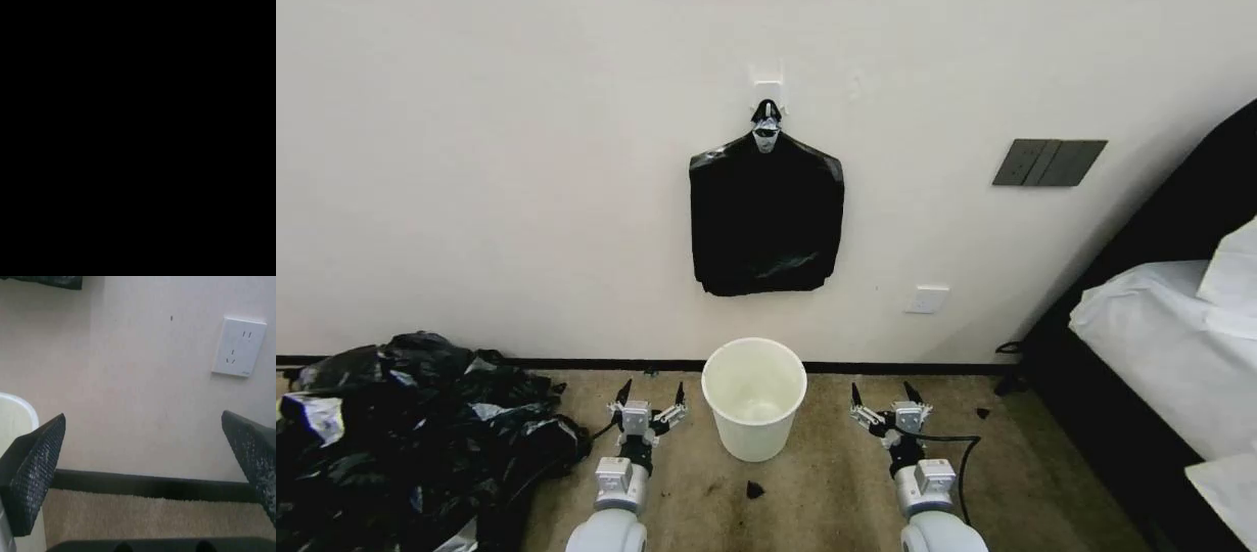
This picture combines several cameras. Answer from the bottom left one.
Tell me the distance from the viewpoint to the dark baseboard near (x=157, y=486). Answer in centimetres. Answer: 55.5 centimetres
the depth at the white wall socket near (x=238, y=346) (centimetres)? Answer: 40.8 centimetres
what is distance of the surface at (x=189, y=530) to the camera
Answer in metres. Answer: 0.516 metres
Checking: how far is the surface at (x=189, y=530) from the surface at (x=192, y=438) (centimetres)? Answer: 19.1 centimetres
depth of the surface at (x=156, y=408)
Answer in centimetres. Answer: 46.4 centimetres
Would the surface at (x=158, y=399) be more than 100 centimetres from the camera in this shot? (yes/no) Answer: no
